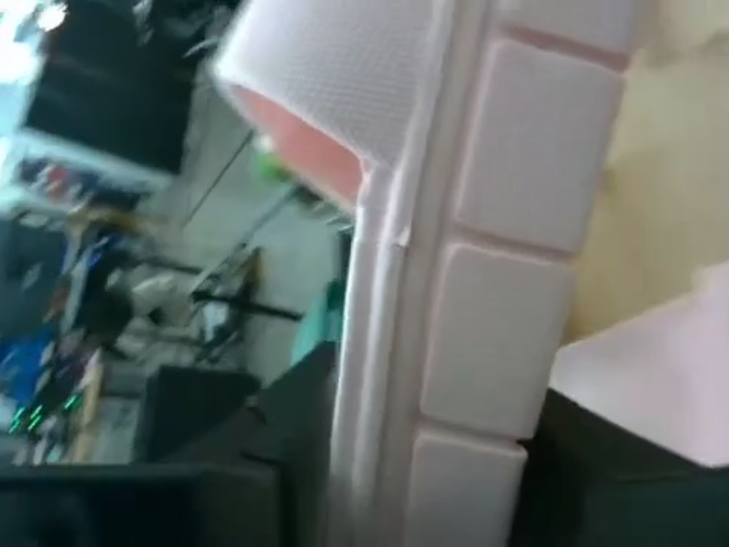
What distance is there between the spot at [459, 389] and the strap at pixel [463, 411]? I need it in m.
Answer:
0.003 metres
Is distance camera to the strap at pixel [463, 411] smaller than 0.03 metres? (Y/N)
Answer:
N
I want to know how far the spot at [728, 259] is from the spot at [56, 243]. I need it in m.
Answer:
3.123 metres
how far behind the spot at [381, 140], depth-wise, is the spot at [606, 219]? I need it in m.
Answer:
0.253 metres
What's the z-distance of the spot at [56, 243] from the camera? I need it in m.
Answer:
2.715 metres
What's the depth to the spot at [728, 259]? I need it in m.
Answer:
0.254 metres
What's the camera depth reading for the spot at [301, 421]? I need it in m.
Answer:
0.069 metres
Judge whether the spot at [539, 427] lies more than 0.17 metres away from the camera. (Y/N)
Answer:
N
